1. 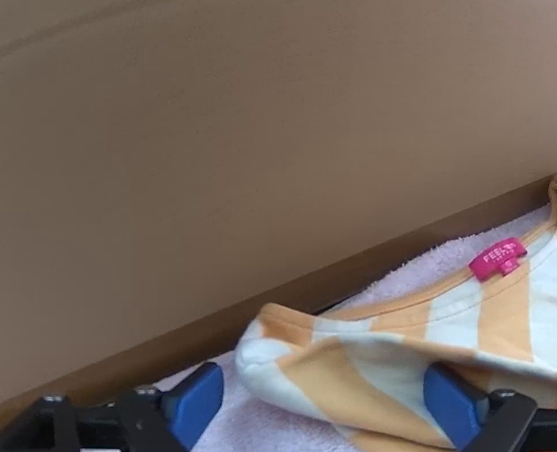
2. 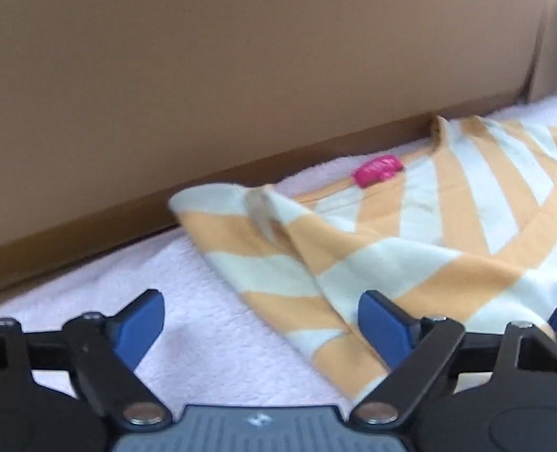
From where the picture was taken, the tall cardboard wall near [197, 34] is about 19.5cm away.
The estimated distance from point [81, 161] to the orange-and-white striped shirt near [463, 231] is 24.2cm.
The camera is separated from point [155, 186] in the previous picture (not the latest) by 16.3cm.
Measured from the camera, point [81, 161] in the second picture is 20.0cm away.
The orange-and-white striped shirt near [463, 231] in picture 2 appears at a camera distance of 24.6cm.
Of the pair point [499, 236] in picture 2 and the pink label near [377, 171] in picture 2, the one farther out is the pink label near [377, 171] in picture 2.
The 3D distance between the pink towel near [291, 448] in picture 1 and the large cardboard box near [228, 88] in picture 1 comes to 14.1cm.
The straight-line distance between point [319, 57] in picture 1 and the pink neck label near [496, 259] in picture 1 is 13.9cm.
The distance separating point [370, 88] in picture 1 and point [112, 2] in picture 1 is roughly 11.6cm.
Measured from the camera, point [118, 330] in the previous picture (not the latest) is 18.1cm away.
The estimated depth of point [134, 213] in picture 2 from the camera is 23.9cm.
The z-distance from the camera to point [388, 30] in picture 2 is 25.9cm.
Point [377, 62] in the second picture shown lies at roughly 27.2cm from the camera.
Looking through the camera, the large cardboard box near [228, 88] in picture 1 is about 15.8cm away.
